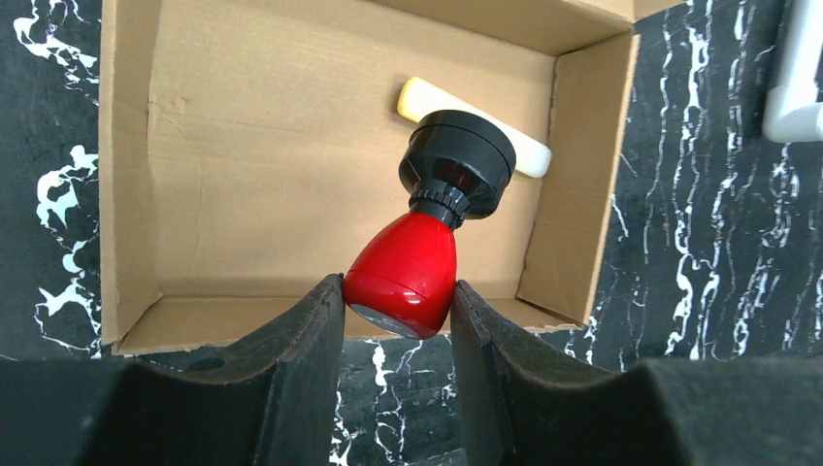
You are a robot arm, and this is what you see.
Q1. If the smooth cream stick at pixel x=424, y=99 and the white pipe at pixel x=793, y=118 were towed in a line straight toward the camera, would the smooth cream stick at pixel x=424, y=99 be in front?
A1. yes

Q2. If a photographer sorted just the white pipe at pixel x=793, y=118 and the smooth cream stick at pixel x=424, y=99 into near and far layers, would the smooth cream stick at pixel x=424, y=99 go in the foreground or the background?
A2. the foreground

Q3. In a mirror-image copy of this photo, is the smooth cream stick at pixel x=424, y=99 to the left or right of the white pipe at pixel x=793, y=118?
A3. right

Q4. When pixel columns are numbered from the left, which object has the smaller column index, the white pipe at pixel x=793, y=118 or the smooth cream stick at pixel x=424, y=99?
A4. the smooth cream stick

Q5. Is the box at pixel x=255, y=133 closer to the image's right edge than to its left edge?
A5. no

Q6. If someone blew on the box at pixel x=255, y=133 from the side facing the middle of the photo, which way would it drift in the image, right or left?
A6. left

